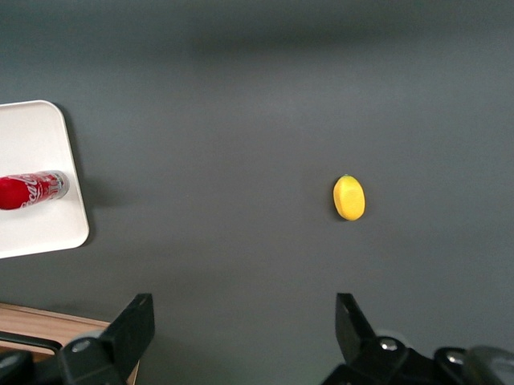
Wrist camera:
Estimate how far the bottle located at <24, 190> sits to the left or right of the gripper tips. Left by 31.8 centimetres
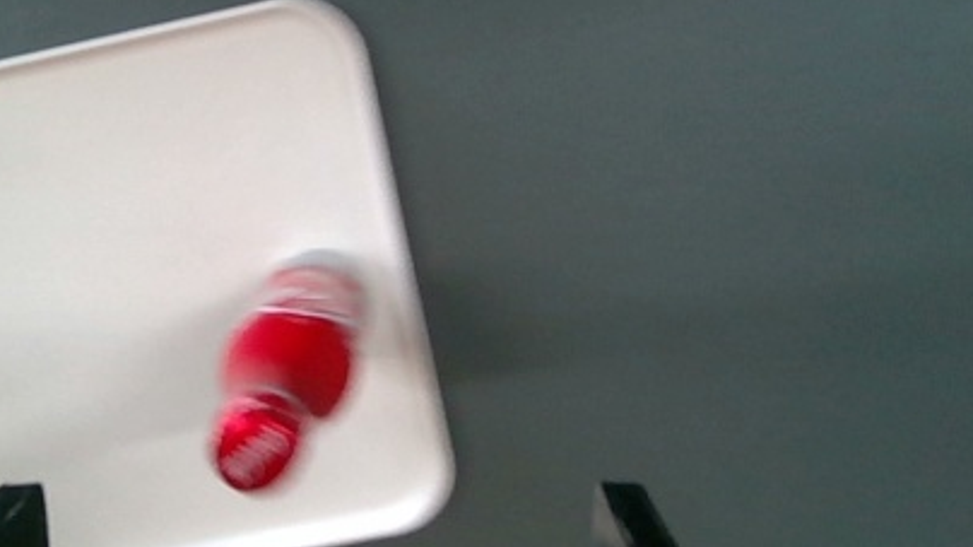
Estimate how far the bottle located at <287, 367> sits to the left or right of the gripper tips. Left by 1.9 centimetres
